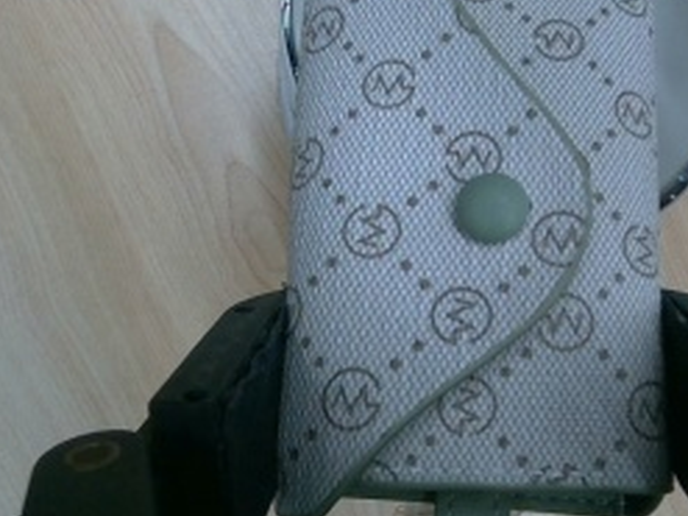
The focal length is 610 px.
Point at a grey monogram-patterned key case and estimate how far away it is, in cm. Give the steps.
Pixel: (472, 238)
Endpoints: (293, 258), (655, 258)
Apparent span = 655 − 293 = 362 px
Real span ≈ 5.2 cm
Distance = focal length × real span / apparent span = 610 × 5.2 / 362 = 8.8 cm
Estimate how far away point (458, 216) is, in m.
0.084
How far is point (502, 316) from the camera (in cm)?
8.2
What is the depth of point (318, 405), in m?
0.081
